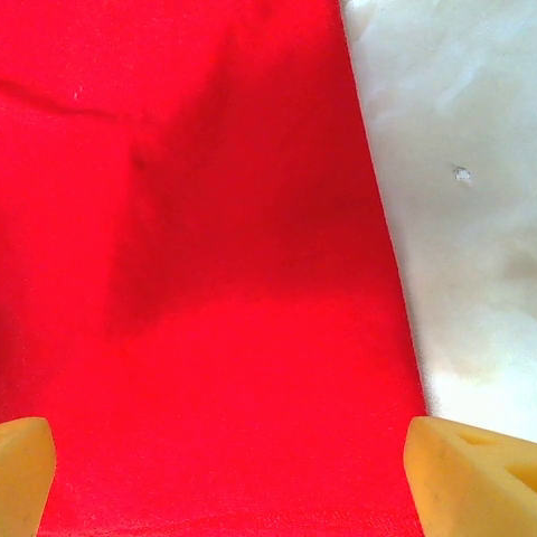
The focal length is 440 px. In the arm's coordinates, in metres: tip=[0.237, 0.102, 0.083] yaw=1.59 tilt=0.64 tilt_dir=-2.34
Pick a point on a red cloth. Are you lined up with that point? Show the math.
Red cloth: pixel (131, 248)
Where the gripper would land if it went straight down: (323, 367)
Gap right in the image ~ -0.084 m
Gap up in the image ~ 0.045 m
Image right, in the arm's axes = (cos(yaw), sin(yaw)) = (cos(1.59), sin(1.59)) = (-0.019, 1.000)
Image up, in the arm's axes = (-sin(yaw), cos(yaw)) = (-1.000, -0.019)
Move = gap right * image right + gap up * image up = -0.084 * (-0.019, 1.000) + 0.045 * (-1.000, -0.019) = (-0.043, -0.085) m
Target = tip + move = (0.237, 0.102) + (-0.043, -0.085) = (0.194, 0.017) m
Distance to move = sqrt((-0.043)**2 + (-0.085)**2) = 0.095 m
Lined up (within 0.02 m)? 0.095 >= 0.02, so no
